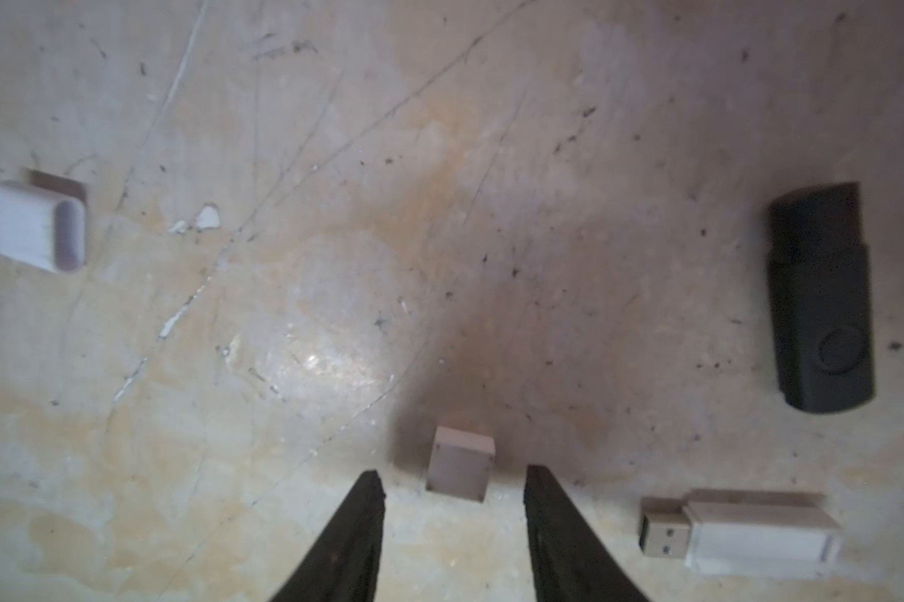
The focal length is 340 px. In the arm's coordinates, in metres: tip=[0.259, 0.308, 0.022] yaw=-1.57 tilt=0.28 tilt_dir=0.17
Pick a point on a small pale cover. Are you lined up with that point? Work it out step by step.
Small pale cover: pixel (459, 464)
Spot straight below the gripper: (453, 482)
Error right in the picture: about 0.002 m
Error up in the picture: about 0.005 m
Picture right, in the arm's axes = (cos(yaw), sin(yaw)) = (cos(-1.57), sin(-1.57)) = (0.001, -1.000)
Picture up, in the arm's axes = (-sin(yaw), cos(yaw)) = (1.000, 0.001)
Move = error right * picture right + error up * picture up = 0.002 * (0.001, -1.000) + 0.005 * (1.000, 0.001) = (0.005, -0.002) m
Target = tip + move = (0.259, 0.308) + (0.005, -0.002) = (0.264, 0.306) m
Distance to move = sqrt(0.005^2 + (-0.002)^2) = 0.005 m
Lined up (within 0.02 m)? 0.005 < 0.02, so yes
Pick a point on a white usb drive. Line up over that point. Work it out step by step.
White usb drive: pixel (738, 536)
Spot straight below the gripper: (453, 482)
Error right in the picture: about 0.086 m
Error up in the picture: about -0.016 m
Picture right, in the arm's axes = (cos(yaw), sin(yaw)) = (cos(-1.57), sin(-1.57)) = (0.001, -1.000)
Picture up, in the arm's axes = (-sin(yaw), cos(yaw)) = (1.000, 0.001)
Move = error right * picture right + error up * picture up = 0.086 * (0.001, -1.000) + (-0.016) * (1.000, 0.001) = (-0.016, -0.086) m
Target = tip + move = (0.259, 0.308) + (-0.016, -0.086) = (0.243, 0.222) m
Distance to move = sqrt((-0.016)^2 + (-0.086)^2) = 0.087 m
Already lined up (within 0.02 m)? 0.087 >= 0.02, so no
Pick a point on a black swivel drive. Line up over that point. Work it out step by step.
Black swivel drive: pixel (821, 303)
Spot straight below the gripper: (453, 482)
Error right in the picture: about 0.090 m
Error up in the picture: about 0.052 m
Picture right, in the arm's axes = (cos(yaw), sin(yaw)) = (cos(-1.57), sin(-1.57)) = (0.001, -1.000)
Picture up, in the arm's axes = (-sin(yaw), cos(yaw)) = (1.000, 0.001)
Move = error right * picture right + error up * picture up = 0.090 * (0.001, -1.000) + 0.052 * (1.000, 0.001) = (0.052, -0.090) m
Target = tip + move = (0.259, 0.308) + (0.052, -0.090) = (0.311, 0.218) m
Distance to move = sqrt(0.052^2 + (-0.090)^2) = 0.104 m
Already lined up (within 0.02 m)? 0.104 >= 0.02, so no
